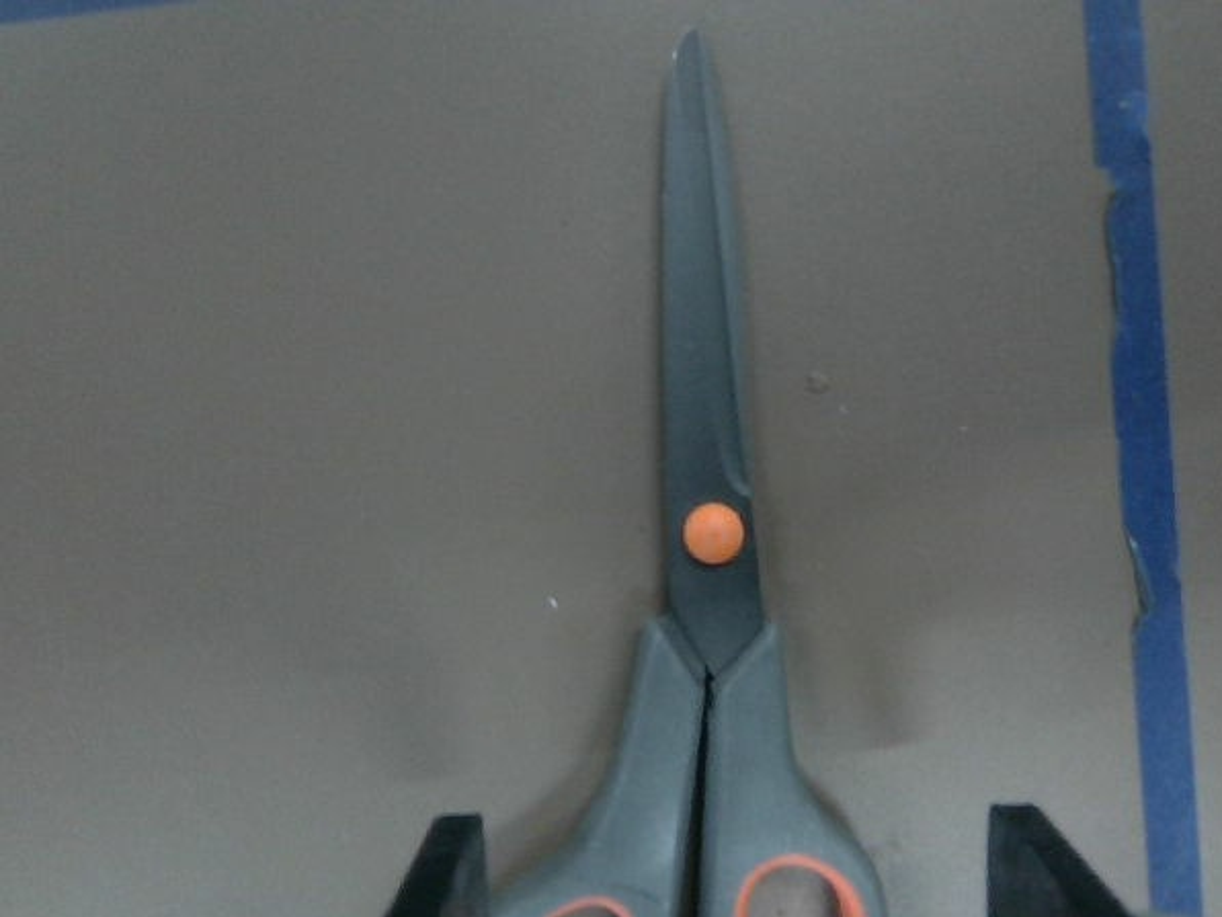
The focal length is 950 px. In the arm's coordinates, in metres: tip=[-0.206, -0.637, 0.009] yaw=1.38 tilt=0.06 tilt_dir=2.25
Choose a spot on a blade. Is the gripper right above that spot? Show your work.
Blade: at (712, 600)
Going straight down, the gripper lands at: (729, 832)
Gap right in the image ≈ -0.003 m
Gap up in the image ≈ 0.040 m
Image right, in the arm's axes = (cos(yaw), sin(yaw)) = (cos(1.38), sin(1.38)) = (0.190, 0.982)
Image up, in the arm's axes = (-sin(yaw), cos(yaw)) = (-0.982, 0.190)
Move = gap right × image right + gap up × image up = -0.003 × (0.190, 0.982) + 0.040 × (-0.982, 0.190) = (-0.040, 0.005) m
Target = tip + move = (-0.206, -0.637) + (-0.040, 0.005) = (-0.246, -0.632) m
Distance to move = √((-0.040)² + 0.005²) = 0.040 m
Lined up (within 0.02 m)? 0.040 ≥ 0.02, so no
